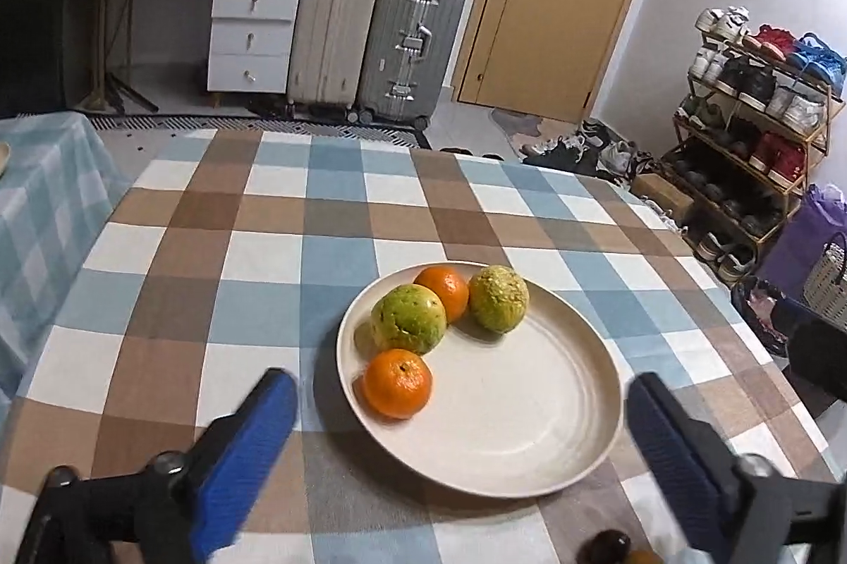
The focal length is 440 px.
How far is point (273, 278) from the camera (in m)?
0.363
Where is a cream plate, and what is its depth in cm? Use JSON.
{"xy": [529, 417], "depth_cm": 31.6}
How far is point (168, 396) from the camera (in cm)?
24.0
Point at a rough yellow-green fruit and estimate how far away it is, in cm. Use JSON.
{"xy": [499, 299], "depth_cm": 35.3}
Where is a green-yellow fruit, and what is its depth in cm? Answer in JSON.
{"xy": [410, 319], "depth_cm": 29.7}
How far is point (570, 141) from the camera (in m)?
2.598
